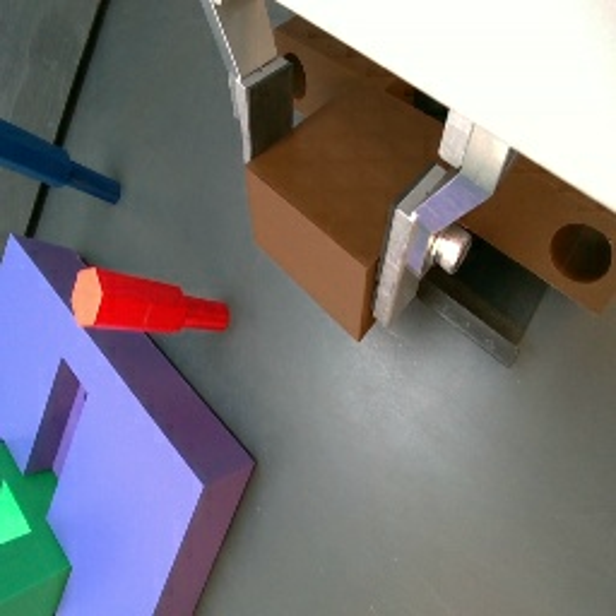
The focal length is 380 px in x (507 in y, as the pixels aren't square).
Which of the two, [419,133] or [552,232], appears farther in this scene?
[419,133]

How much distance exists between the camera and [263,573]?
0.778ft

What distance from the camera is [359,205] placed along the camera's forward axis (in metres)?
0.143

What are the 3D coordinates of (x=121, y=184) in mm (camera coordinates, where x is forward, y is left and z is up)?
(319, 153, 81)

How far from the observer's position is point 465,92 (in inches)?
2.70

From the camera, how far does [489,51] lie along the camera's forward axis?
0.062m

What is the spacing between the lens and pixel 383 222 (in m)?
0.138

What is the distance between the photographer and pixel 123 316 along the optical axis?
0.600 feet

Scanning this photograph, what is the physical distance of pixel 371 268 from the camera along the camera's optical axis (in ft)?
0.425

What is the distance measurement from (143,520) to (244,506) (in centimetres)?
6.3

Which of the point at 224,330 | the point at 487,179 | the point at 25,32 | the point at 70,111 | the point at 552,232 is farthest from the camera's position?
the point at 70,111

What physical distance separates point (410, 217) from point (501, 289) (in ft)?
0.320

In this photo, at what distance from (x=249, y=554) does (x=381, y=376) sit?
4.87 inches

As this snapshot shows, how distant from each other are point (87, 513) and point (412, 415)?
0.665 ft

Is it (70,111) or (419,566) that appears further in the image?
(70,111)

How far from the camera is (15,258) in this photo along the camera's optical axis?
0.934 ft

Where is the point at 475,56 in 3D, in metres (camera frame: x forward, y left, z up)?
(0.064, -0.030, 0.033)

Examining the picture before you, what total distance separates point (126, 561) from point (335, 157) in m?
0.204

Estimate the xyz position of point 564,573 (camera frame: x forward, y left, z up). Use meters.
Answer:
(0.170, -0.120, -0.090)

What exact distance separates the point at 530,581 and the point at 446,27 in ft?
0.625

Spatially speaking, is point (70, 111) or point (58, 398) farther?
point (70, 111)

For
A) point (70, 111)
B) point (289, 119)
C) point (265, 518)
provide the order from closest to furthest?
1. point (289, 119)
2. point (265, 518)
3. point (70, 111)

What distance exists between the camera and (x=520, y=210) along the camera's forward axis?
0.145m
